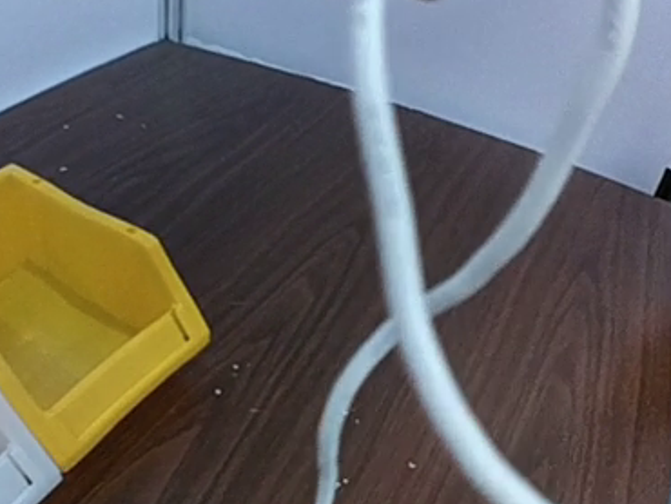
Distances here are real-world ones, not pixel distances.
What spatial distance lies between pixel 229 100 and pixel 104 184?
0.673ft

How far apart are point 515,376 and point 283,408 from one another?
153 mm

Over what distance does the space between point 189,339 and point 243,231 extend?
0.156 metres

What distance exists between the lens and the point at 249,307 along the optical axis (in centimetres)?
40.8

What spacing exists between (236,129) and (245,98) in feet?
0.260

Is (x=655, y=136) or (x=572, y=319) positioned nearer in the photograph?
(x=572, y=319)

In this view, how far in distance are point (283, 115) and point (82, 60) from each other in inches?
11.97

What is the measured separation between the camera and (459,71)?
27.49 inches

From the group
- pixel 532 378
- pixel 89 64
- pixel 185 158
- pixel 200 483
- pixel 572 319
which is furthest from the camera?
pixel 89 64

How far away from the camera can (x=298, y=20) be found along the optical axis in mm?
765

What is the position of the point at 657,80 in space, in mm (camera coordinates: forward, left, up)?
(600, -359, 192)

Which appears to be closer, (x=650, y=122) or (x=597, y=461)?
(x=597, y=461)

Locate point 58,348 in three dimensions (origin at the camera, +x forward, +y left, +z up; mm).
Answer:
(353, 173, -60)

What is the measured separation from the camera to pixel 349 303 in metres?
0.421

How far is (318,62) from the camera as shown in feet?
2.564

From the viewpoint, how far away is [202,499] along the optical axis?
0.954 feet

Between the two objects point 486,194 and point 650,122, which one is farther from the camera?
point 650,122

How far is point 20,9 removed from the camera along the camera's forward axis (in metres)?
0.600

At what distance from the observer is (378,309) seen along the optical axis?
1.378 ft

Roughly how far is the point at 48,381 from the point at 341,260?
0.229 m

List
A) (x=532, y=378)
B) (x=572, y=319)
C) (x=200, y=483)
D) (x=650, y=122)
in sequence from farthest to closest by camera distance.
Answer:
(x=650, y=122), (x=572, y=319), (x=532, y=378), (x=200, y=483)

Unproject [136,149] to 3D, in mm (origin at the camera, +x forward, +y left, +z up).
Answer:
(558, 190, 98)

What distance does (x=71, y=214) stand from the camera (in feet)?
1.130
